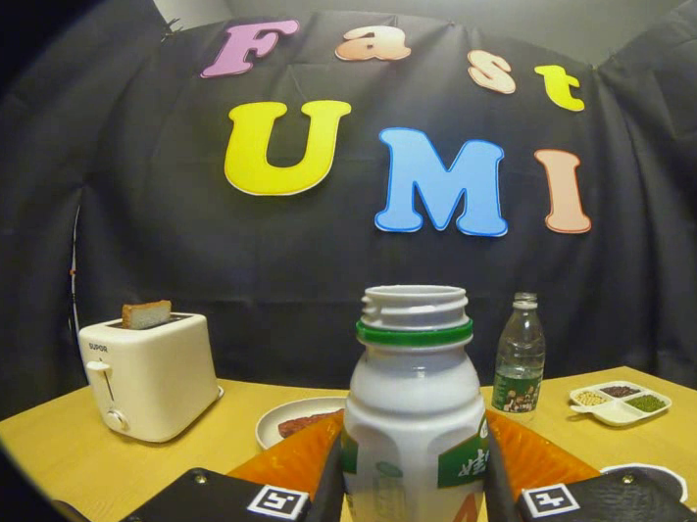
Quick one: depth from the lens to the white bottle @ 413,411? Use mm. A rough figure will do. 86 mm.
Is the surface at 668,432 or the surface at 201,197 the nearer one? Pretty sure it's the surface at 668,432.
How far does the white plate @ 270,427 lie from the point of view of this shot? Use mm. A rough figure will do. The depth is 322 mm.
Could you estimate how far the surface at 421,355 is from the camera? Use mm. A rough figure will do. The depth is 92 mm.
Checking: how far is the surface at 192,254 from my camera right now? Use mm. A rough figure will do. That's 689 mm.
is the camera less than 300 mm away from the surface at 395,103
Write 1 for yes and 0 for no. 0
